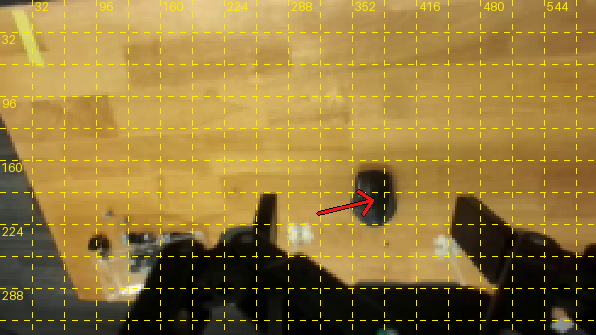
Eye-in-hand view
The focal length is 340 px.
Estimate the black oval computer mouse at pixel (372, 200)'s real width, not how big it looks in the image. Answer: around 69 millimeters
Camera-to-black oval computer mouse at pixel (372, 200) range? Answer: around 537 millimeters
